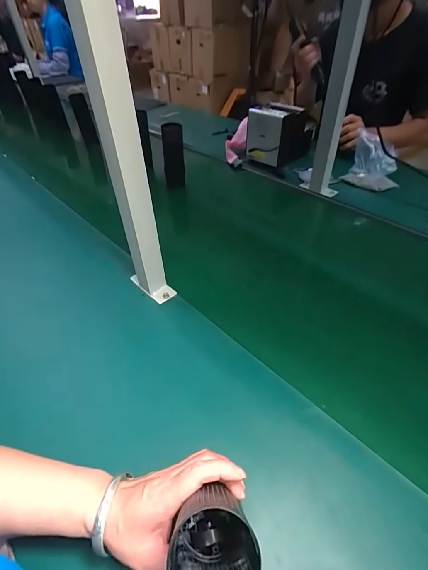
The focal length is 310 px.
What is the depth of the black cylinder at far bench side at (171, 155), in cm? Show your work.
Edges: (170, 122), (176, 188)
Physical size ≈ 18.8 cm
Size in the image = √((176 − 170)² + (188 − 122)²) = 66 px
Depth = focal length × physical size ÷ size in the image = 310 × 18.8 ÷ 66 = 88.3 cm
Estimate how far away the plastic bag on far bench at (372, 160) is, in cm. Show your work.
Edges: (377, 134), (353, 185)
Physical size ≈ 15.1 cm
Size in the image = √((377 − 353)² + (185 − 134)²) = 56 px
Depth = focal length × physical size ÷ size in the image = 310 × 15.1 ÷ 56 = 83.6 cm
